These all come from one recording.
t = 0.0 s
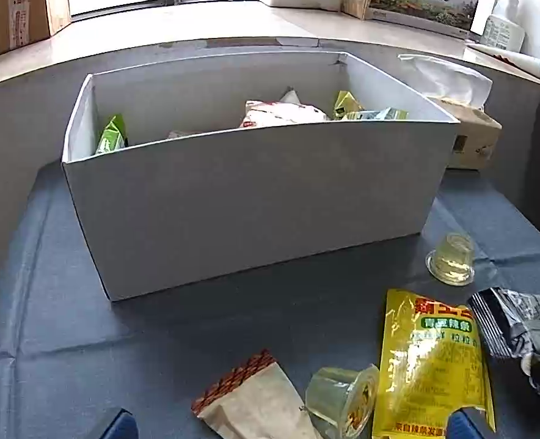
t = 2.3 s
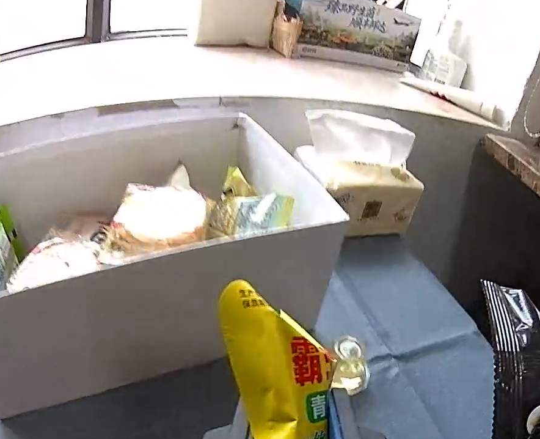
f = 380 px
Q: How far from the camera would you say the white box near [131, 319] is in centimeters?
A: 21.7 centimetres
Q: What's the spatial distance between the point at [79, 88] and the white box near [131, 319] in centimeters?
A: 36.7 centimetres
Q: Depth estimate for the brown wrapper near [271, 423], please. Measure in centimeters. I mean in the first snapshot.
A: 17.9 centimetres
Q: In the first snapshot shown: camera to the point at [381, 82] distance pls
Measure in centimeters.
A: 36.6 centimetres
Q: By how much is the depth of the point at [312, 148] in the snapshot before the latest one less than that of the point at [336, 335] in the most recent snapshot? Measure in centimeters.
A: 7.5 centimetres
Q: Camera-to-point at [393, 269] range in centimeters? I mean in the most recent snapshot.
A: 40.8 centimetres
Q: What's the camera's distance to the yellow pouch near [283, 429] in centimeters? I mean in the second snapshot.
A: 8.4 centimetres
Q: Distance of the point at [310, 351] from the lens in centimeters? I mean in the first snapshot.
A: 23.8 centimetres
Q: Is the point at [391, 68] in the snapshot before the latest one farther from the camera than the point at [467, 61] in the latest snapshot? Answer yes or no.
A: no
